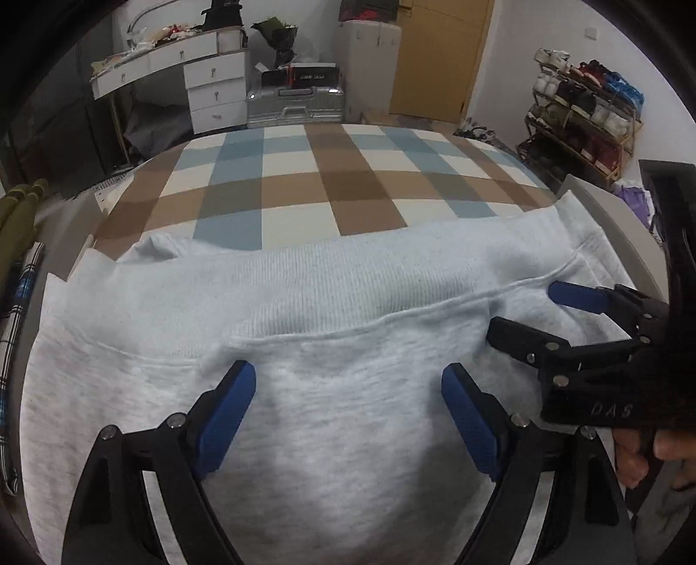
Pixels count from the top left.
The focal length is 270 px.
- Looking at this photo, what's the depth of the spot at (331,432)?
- 4.0 inches
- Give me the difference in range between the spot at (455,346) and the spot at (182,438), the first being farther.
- 2.5 inches
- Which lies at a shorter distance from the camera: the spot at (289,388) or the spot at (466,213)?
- the spot at (289,388)
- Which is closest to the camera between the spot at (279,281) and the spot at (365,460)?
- the spot at (365,460)
